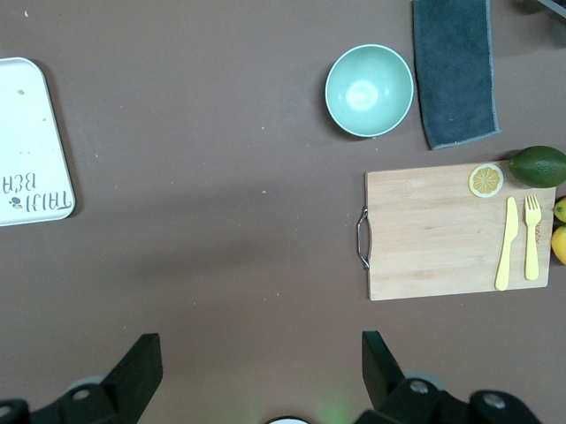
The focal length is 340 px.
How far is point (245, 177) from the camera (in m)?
0.59
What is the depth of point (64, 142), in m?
0.58
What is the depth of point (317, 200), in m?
0.60
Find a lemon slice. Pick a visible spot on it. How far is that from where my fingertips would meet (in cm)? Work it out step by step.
Where the fingertips would meet: at (262, 337), depth ≈ 16.4 cm
Lemon slice: at (486, 178), depth ≈ 58.3 cm
Ahead = object depth − fingertip depth = 58.3 − 16.4 = 41.9 cm
Right of the fingertips ≈ 35.7 cm
Down from the fingertips ≈ -11.9 cm
Distance = √(ahead² + right² + down²) = √(41.9² + 35.7² + (-11.9)²) = 56.3 cm
